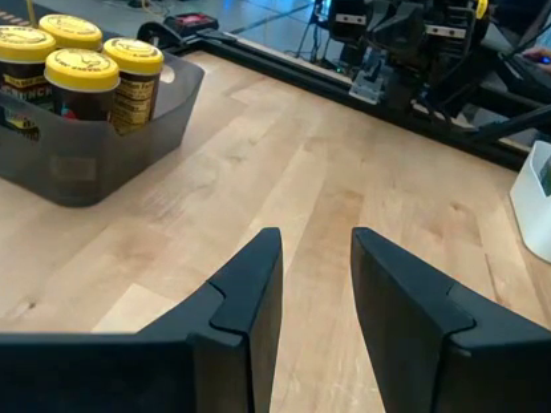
Should the TCP slide left or right to align with the dark grey bin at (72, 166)?

left

How much further along its pointing direction must the tool tip go to reach the level of the dark grey bin? Report lengths in millimeters. Just the number.

204

